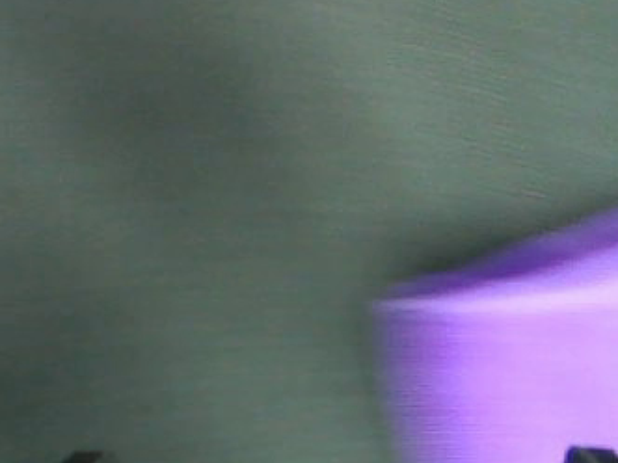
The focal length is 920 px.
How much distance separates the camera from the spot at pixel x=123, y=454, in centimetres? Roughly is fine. The spot at pixel x=123, y=454 appears at a camera distance of 25 centimetres.
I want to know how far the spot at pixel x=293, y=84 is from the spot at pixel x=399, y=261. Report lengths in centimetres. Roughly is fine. Going straight from the spot at pixel x=293, y=84 to the spot at pixel x=399, y=261 covers 6 centimetres.
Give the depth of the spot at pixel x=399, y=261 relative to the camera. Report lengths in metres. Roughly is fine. The spot at pixel x=399, y=261 has a depth from the camera of 0.26 metres.
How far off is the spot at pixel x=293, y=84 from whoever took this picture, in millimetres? Relative to the camera, the spot at pixel x=293, y=84 sits at a depth of 265 millimetres.
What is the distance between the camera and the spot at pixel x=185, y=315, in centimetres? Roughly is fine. Relative to the camera, the spot at pixel x=185, y=315 sits at a depth of 25 centimetres.
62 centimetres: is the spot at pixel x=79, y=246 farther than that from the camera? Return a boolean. false
